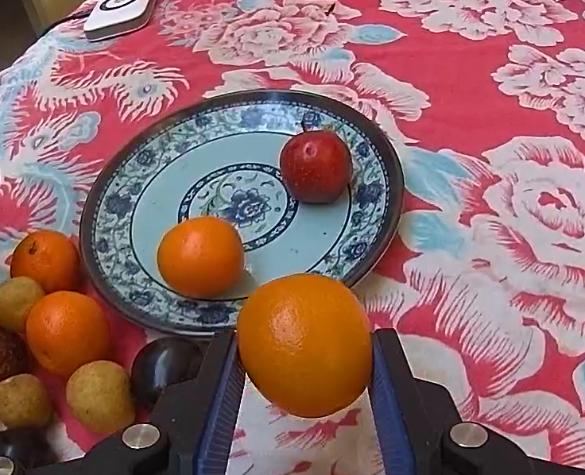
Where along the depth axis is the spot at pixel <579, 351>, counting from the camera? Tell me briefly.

Somewhere near 16.0 centimeters.

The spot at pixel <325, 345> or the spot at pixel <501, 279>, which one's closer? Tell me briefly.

Pretty sure it's the spot at pixel <325, 345>.

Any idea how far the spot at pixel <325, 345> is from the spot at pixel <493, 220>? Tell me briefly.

~13.2 centimeters

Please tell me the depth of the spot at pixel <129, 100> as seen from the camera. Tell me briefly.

The depth is 30.6 centimeters.

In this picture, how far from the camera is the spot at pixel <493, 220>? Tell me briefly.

Close to 20.5 centimeters.

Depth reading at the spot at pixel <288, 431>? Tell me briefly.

Its depth is about 16.0 centimeters.

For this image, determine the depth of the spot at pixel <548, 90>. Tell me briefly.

Close to 26.1 centimeters.

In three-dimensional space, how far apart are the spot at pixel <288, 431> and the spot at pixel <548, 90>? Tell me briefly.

Roughly 24.4 centimeters.

